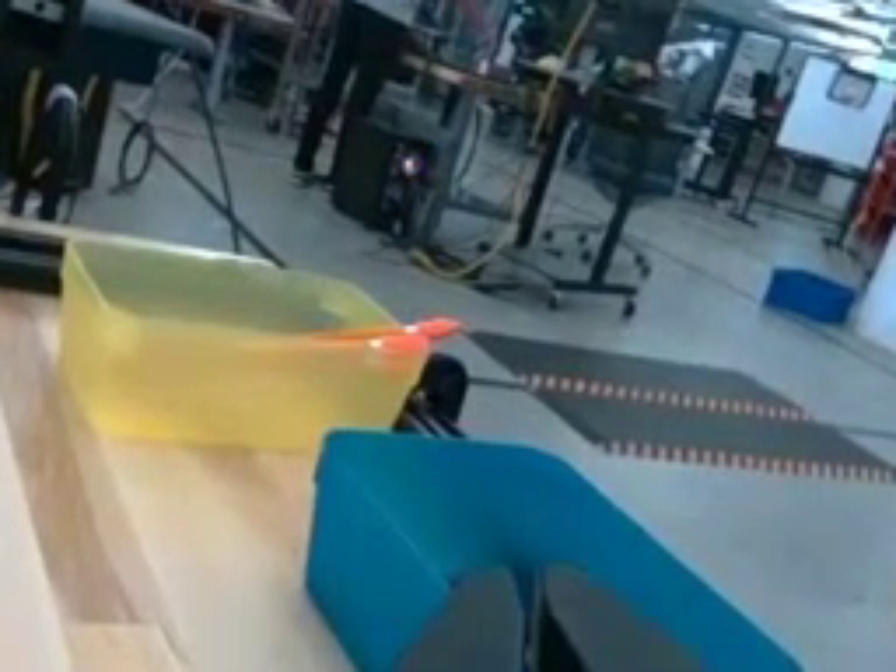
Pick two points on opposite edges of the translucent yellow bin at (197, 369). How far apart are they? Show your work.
Physical size ≈ 19.3 cm
Edges: (60, 333), (418, 373)
Size in the image = sqrt((418 - 60)^2 + (373 - 333)^2) = 360 px
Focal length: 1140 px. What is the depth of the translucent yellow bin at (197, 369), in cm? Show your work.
Distance from the camera = focal length * physical size / size in the image = 1140 * 19.3 / 360 = 61.1 cm
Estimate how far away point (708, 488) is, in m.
3.36
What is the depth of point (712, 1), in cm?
562.2
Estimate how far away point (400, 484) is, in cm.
51.4
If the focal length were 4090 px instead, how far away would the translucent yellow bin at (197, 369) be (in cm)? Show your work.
Distance from the camera = focal length * physical size / size in the image = 4090 * 19.3 / 360 = 219.3 cm
